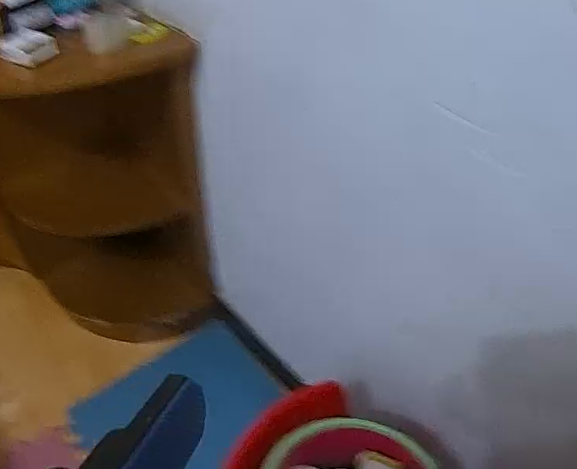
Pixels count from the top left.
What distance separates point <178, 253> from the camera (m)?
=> around 1.197m
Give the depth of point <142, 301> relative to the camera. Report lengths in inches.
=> around 45.9in
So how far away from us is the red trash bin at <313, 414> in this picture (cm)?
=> around 64.5cm
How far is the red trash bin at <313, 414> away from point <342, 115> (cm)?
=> around 40.6cm
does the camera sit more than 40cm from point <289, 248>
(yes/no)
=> yes
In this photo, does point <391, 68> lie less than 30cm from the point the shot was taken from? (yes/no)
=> no
